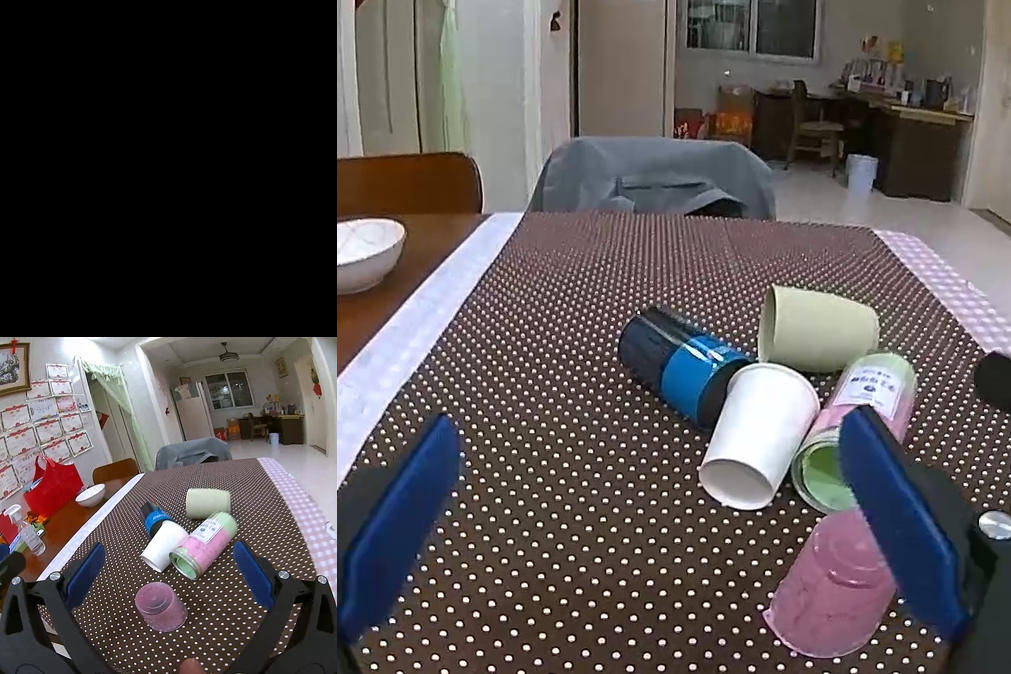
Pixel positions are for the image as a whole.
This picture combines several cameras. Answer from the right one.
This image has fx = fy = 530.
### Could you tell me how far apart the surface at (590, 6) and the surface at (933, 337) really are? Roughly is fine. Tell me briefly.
Approximately 3.7 m.

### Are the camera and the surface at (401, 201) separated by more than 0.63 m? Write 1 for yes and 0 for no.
1

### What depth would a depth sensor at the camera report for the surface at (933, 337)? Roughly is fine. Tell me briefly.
Around 0.6 m.

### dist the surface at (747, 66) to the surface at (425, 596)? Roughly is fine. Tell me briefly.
Roughly 5.2 m.

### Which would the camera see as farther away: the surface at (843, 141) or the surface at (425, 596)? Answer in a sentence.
The surface at (843, 141) is the farther one.

